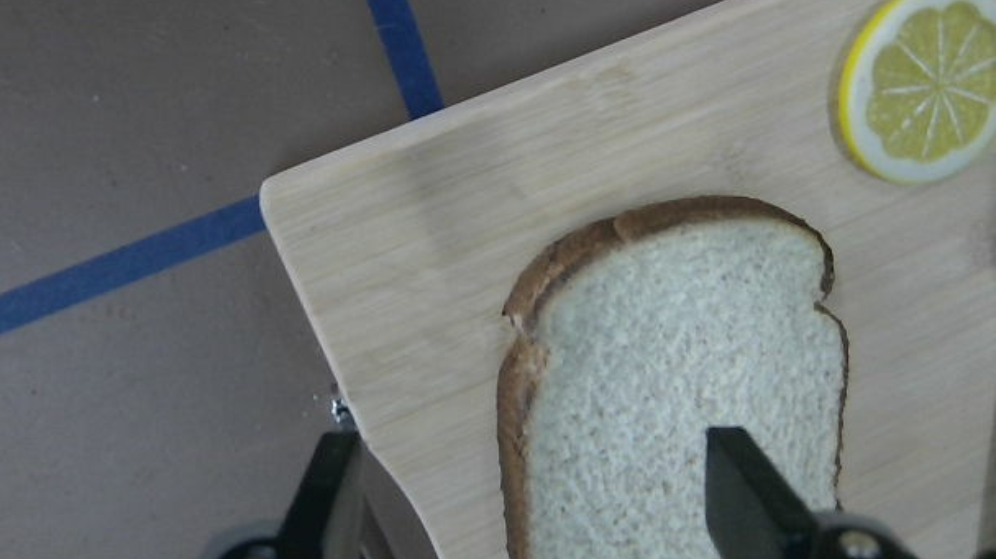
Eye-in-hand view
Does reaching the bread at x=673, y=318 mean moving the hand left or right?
right

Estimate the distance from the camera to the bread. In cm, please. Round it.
21

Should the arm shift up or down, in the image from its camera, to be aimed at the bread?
up

